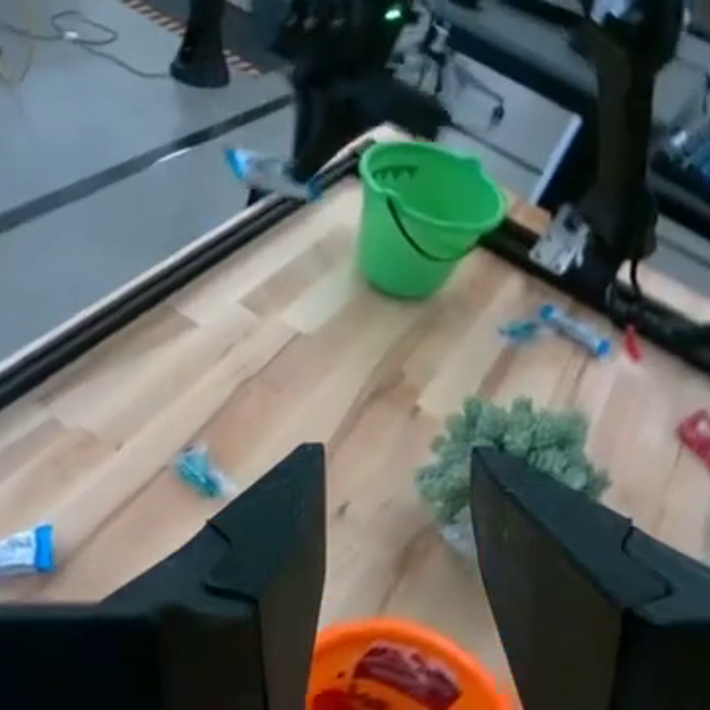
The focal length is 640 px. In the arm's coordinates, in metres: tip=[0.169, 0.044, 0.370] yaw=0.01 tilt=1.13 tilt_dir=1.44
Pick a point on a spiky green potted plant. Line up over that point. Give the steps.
Spiky green potted plant: pixel (541, 434)
Spot straight below the gripper: below the image
Gap right in the image: about 0.215 m
Gap up in the image: about 0.228 m
Image right, in the arm's axes = (cos(yaw), sin(yaw)) = (cos(0.01), sin(0.01)) = (1.000, 0.010)
Image up, in the arm's axes = (-sin(yaw), cos(yaw)) = (-0.010, 1.000)
Move = gap right * image right + gap up * image up = 0.215 * (1.000, 0.010) + 0.228 * (-0.010, 1.000) = (0.213, 0.230) m
New position = tip + move = (0.169, 0.044) + (0.213, 0.230) = (0.382, 0.274) m
Distance to move = sqrt(0.213^2 + 0.230^2) = 0.313 m
Lined up to begin with (within 0.02 m)? 0.313 >= 0.02, so no
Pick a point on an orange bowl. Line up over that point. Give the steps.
Orange bowl: pixel (387, 663)
Spot straight below the gripper: below the image
Gap right in the image: about 0.098 m
Gap up in the image: about 0.064 m
Image right, in the arm's axes = (cos(yaw), sin(yaw)) = (cos(0.01), sin(0.01)) = (1.000, 0.010)
Image up, in the arm's axes = (-sin(yaw), cos(yaw)) = (-0.010, 1.000)
Move = gap right * image right + gap up * image up = 0.098 * (1.000, 0.010) + 0.064 * (-0.010, 1.000) = (0.097, 0.065) m
New position = tip + move = (0.169, 0.044) + (0.097, 0.065) = (0.266, 0.109) m
Distance to move = sqrt(0.097^2 + 0.065^2) = 0.117 m
Lined up to begin with (within 0.02 m)? 0.117 >= 0.02, so no
